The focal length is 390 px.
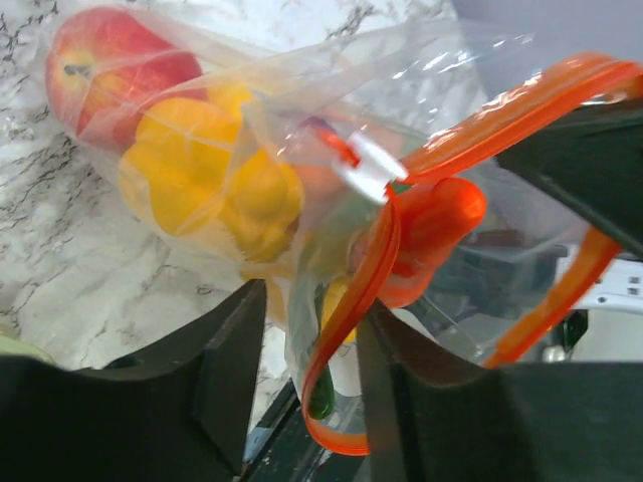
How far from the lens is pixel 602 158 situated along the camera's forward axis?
0.11 meters

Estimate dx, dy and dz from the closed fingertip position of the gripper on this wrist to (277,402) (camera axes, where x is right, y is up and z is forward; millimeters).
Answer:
(-36, -125, 211)

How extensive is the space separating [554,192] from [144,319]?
0.873ft

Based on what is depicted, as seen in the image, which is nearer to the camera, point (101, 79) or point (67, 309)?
point (101, 79)

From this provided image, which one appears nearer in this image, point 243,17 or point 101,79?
point 101,79

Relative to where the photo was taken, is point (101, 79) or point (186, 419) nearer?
point (186, 419)

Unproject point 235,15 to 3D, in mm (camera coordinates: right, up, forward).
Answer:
(-71, 186, 314)

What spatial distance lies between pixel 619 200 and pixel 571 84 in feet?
0.13

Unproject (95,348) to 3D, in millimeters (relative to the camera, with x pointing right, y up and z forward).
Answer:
(-153, -69, 261)

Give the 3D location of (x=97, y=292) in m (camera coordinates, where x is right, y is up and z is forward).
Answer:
(-0.151, -0.031, 0.260)

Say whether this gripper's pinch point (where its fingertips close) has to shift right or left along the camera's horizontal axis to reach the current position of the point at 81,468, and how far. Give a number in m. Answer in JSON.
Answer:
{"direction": "left", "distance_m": 0.021}

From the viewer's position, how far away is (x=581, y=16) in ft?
1.56

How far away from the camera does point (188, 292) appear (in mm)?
300

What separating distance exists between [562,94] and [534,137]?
13 mm

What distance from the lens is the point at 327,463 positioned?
0.40 m

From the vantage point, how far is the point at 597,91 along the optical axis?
0.313ft

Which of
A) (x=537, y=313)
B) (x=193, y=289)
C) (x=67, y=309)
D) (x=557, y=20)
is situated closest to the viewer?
(x=537, y=313)

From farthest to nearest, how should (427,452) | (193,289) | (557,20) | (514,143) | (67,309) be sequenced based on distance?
1. (557,20)
2. (193,289)
3. (67,309)
4. (514,143)
5. (427,452)

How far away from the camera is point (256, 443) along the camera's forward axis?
351 mm

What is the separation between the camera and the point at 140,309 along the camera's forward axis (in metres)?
0.28

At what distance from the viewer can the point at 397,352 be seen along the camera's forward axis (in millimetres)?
82

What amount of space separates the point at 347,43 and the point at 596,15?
0.33m

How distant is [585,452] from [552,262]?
40.1cm

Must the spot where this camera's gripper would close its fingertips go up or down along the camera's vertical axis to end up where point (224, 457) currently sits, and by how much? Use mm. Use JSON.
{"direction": "down", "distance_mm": 30}

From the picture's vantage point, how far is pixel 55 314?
0.804 feet

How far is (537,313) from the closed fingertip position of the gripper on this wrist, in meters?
0.11

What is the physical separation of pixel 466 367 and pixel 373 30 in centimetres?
42.5
